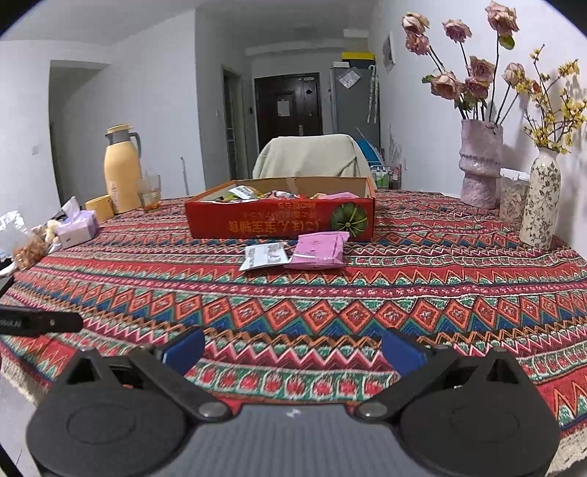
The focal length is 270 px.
Input: Estimate depth: the red box located at (278, 219).
Output: about 41.8 cm
Input: Estimate depth: the pink packet located at (320, 248).
Output: about 34.5 cm
Input: Estimate depth: the white packet located at (264, 255).
Output: about 35.4 cm
